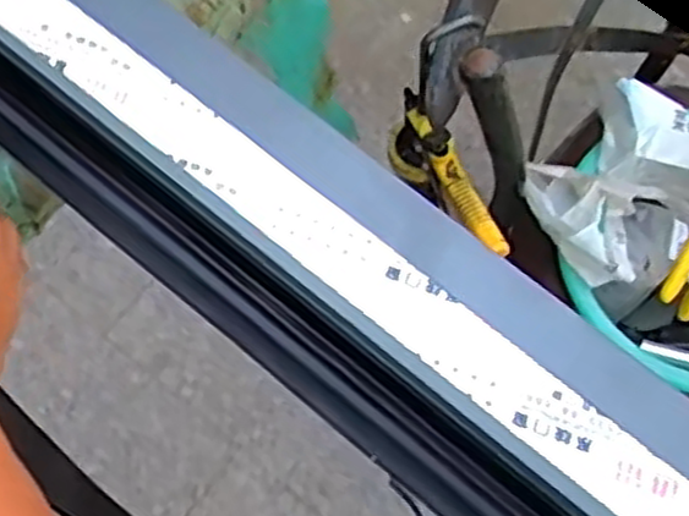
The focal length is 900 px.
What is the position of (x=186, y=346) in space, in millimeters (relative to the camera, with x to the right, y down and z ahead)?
(-259, 146, 1482)

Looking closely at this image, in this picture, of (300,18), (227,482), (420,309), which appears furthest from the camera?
(227,482)

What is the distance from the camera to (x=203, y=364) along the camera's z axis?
1471 mm

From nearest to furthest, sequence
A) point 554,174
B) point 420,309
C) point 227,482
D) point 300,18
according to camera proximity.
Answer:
point 420,309 < point 300,18 < point 554,174 < point 227,482

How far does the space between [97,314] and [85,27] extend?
1.20 meters

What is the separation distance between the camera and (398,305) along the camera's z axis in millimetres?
302

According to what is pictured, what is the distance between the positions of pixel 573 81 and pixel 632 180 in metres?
0.74

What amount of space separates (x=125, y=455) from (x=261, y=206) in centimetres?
120.4

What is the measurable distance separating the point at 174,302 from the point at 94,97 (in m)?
1.19

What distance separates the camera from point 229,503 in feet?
4.56

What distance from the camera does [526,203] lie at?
902 millimetres

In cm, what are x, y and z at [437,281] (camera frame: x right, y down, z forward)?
(3.1, 0.8, 30.4)

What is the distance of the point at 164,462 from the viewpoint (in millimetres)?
1422

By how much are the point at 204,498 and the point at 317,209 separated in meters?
1.17

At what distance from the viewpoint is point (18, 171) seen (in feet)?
1.33

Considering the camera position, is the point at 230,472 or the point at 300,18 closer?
the point at 300,18

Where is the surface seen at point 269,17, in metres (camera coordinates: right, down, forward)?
(-0.048, -0.154, 0.576)

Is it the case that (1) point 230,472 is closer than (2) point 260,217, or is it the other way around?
(2) point 260,217

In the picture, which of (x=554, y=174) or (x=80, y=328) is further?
(x=80, y=328)

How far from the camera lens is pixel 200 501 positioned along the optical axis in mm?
1389

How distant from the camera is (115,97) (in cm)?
32.8

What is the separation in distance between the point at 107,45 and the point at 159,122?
1.50 inches

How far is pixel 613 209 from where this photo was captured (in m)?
0.91
